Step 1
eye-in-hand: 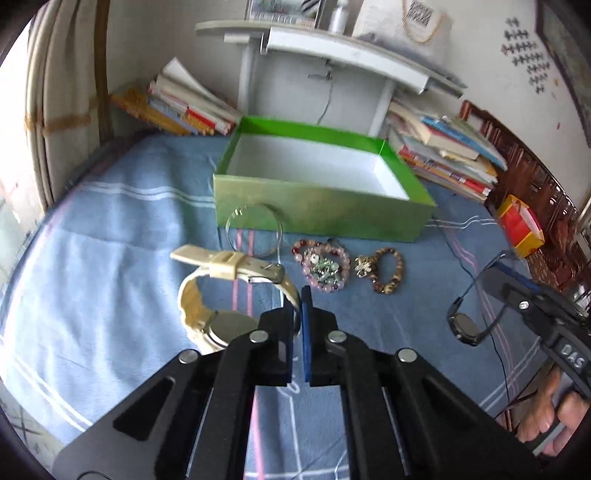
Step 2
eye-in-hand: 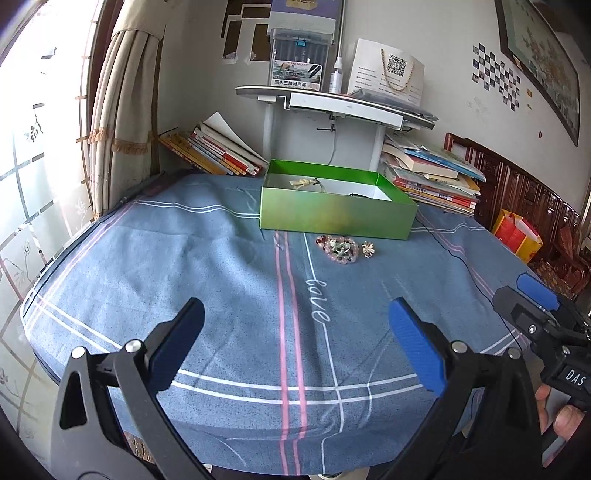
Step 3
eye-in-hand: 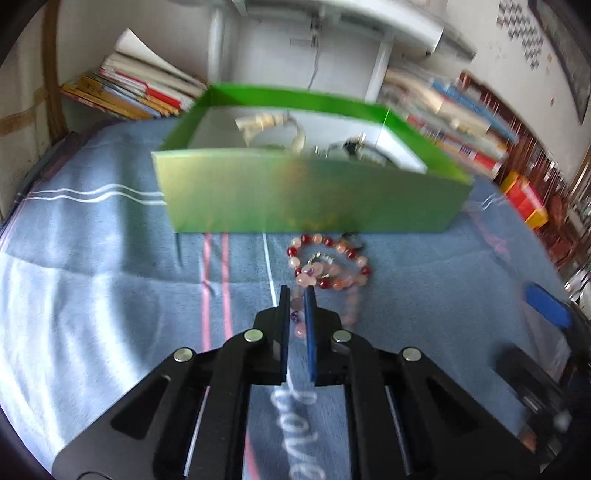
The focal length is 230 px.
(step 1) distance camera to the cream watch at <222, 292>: 20.6 centimetres
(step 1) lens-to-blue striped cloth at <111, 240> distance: 21.4 centimetres
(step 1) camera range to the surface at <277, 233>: 27.3 centimetres
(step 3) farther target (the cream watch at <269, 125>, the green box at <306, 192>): the cream watch
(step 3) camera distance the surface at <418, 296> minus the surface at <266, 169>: 2.9 centimetres
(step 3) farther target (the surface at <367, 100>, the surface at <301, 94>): the surface at <367, 100>
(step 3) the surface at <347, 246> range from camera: 18.3 centimetres
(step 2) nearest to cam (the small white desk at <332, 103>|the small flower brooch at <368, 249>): the small flower brooch
